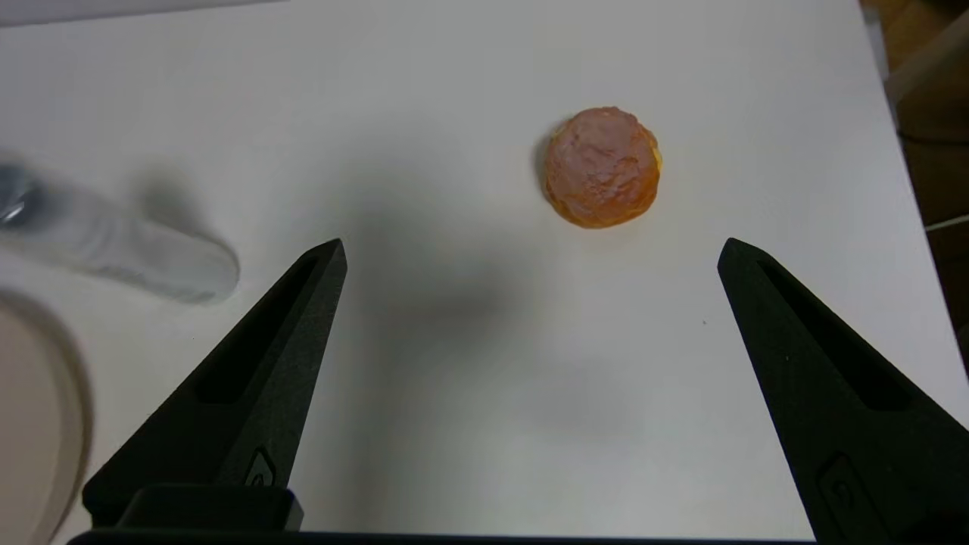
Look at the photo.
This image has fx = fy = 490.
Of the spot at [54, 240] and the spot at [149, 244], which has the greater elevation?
the spot at [54, 240]
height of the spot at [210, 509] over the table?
26.1 cm
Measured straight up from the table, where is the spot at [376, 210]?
0.0 cm
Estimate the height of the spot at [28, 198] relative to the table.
14.8 cm
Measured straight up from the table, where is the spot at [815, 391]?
23.4 cm
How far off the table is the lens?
32.5 cm
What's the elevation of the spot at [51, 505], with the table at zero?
2.2 cm
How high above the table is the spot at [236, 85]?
0.0 cm
